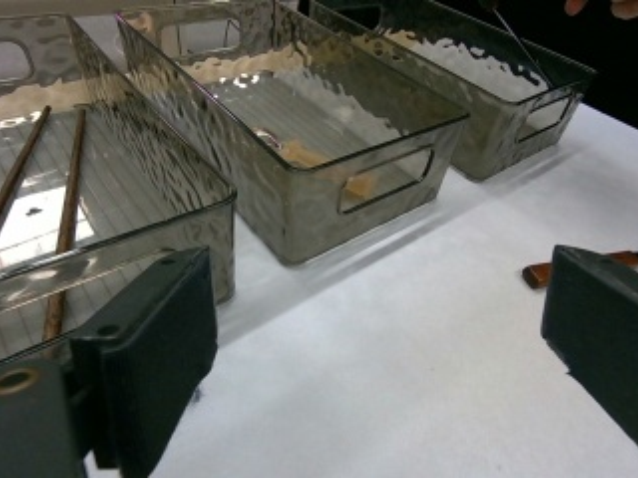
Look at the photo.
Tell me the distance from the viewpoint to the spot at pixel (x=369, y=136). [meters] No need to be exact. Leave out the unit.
0.39
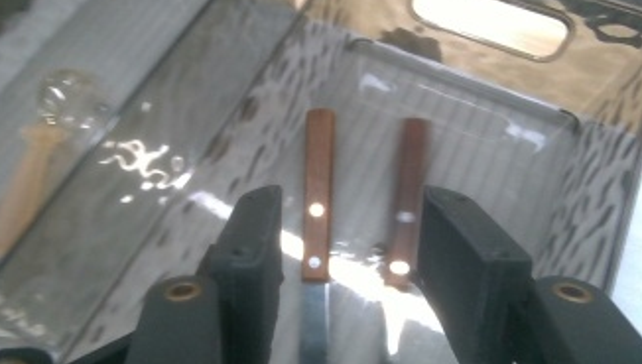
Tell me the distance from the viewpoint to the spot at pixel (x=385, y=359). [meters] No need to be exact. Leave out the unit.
0.21
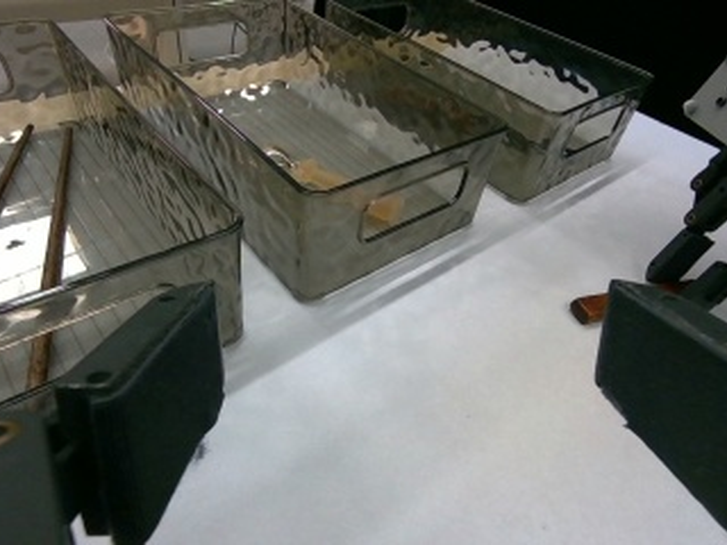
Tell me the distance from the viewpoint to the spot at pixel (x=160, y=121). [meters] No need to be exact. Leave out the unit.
0.35
